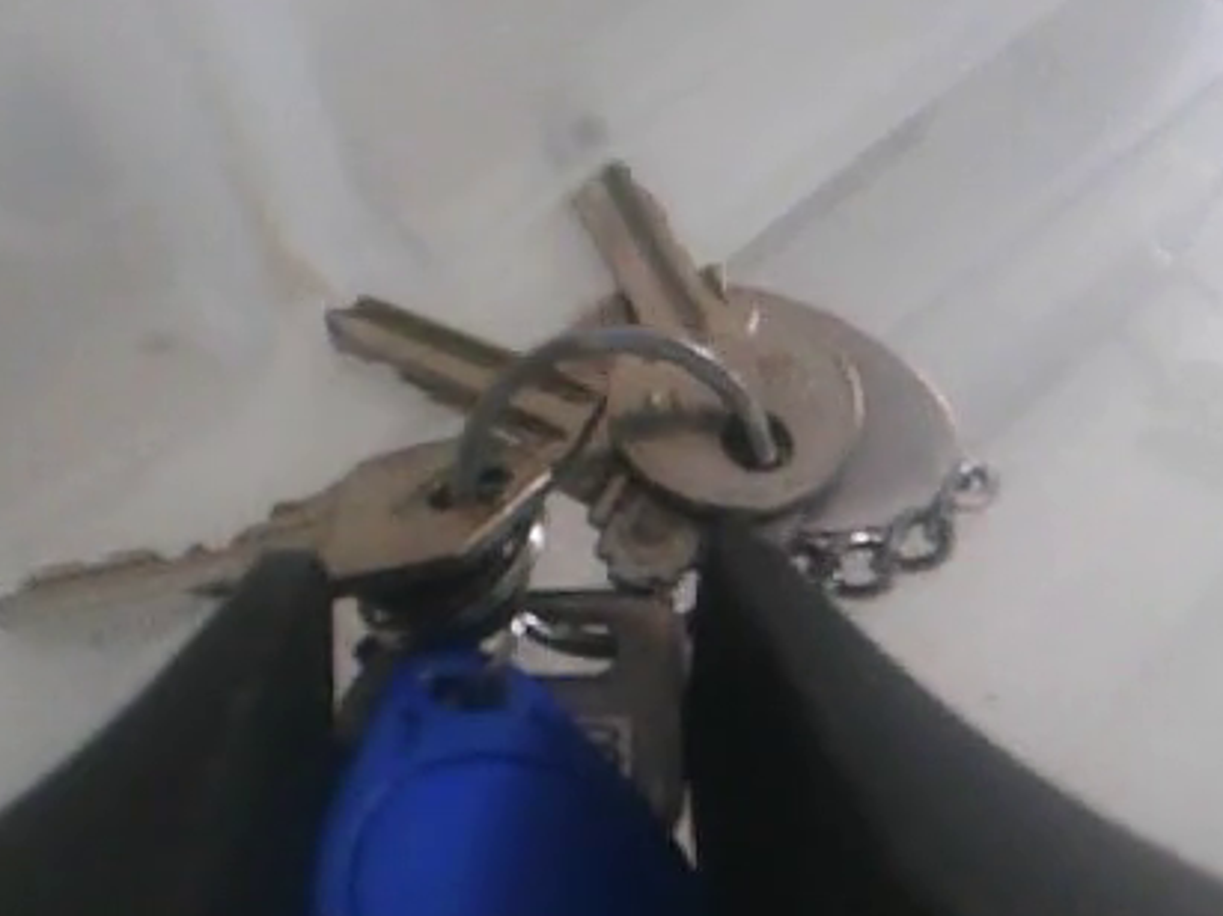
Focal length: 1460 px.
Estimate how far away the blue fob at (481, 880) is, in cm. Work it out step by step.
True size: about 2.8 cm
Edges: (316, 880), (694, 880)
Size in the image = 694 - 316 = 378 px
Depth = focal length * true size / size in the image = 1460 * 2.8 / 378 = 10.8 cm
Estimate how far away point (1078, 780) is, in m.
0.200
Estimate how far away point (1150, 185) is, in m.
0.243
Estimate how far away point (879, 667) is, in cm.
9.6
